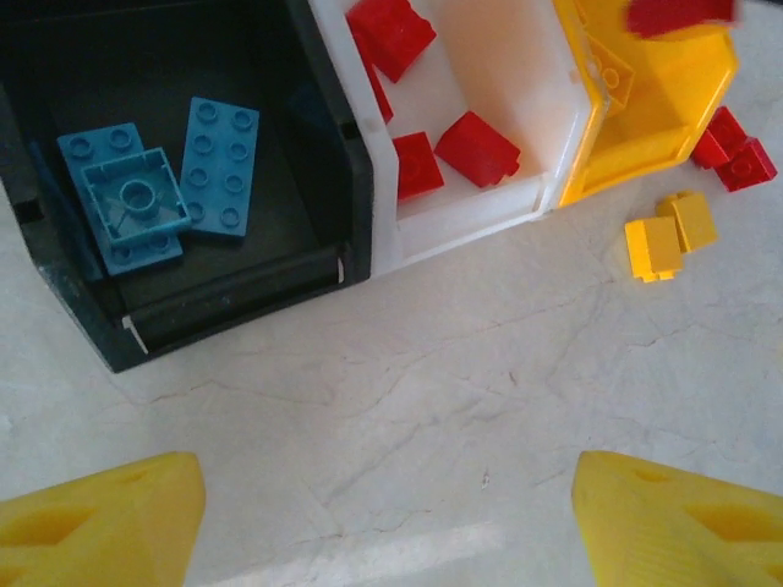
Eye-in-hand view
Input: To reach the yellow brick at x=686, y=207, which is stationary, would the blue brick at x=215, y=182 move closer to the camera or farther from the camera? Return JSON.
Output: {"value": "farther"}
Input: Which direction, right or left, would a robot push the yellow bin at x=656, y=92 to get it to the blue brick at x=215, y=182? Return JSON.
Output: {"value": "left"}
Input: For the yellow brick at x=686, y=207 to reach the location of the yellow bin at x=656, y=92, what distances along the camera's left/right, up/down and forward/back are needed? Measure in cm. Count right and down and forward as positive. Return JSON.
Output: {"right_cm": -3.6, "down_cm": -7.1, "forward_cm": -2.5}
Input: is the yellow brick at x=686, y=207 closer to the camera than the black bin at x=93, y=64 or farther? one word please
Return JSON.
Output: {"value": "farther"}
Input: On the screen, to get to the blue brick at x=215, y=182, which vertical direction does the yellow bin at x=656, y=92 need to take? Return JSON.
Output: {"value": "down"}
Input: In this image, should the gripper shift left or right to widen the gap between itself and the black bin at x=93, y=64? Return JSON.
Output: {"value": "right"}
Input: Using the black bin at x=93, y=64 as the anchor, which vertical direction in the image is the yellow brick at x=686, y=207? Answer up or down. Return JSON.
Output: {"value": "down"}
